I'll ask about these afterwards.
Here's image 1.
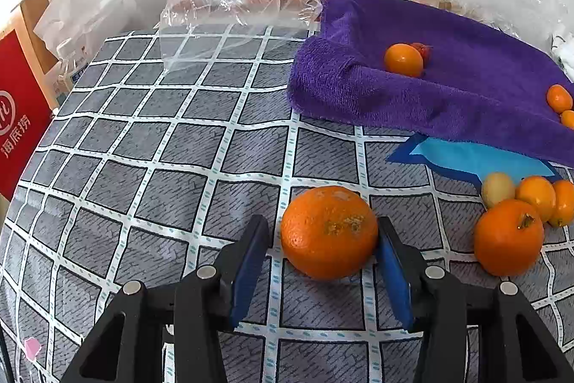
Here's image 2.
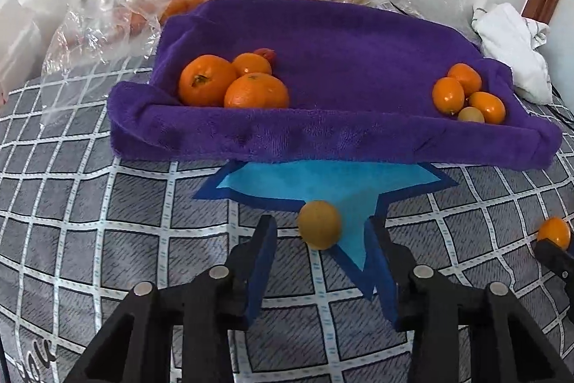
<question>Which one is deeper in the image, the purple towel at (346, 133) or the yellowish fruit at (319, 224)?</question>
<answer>purple towel</answer>
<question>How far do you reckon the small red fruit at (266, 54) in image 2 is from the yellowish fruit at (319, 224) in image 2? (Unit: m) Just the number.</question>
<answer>0.149</answer>
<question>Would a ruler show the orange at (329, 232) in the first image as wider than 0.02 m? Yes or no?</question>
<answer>Yes.</answer>
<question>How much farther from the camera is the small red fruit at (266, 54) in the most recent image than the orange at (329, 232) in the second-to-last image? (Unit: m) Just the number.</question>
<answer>0.108</answer>
